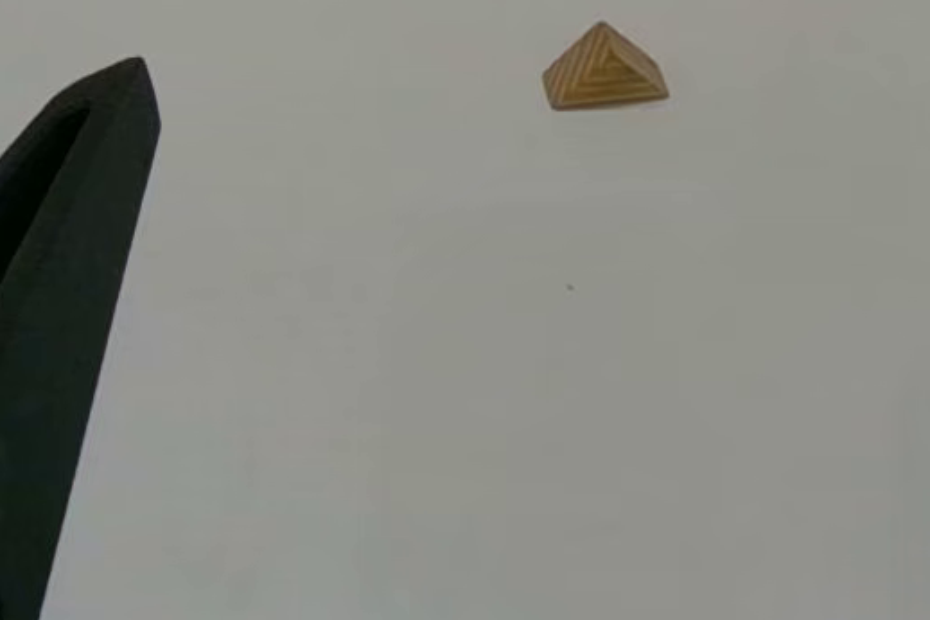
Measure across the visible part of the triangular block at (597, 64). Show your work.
Real size ≈ 4.2 cm
Edge pixels: (547, 70), (650, 58)
Size in the image = √((650 − 547)² + (70 − 58)²) = 104 px
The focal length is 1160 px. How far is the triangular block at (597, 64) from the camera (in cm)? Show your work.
Distance = focal length × real size / size in the image = 1160 × 4.2 / 104 = 46.8 cm
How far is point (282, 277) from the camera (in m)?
0.39
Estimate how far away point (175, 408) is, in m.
0.35
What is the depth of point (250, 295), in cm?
38.9
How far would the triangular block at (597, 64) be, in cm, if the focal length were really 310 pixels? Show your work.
Distance = focal length × real size / size in the image = 310 × 4.2 / 104 = 12.5 cm
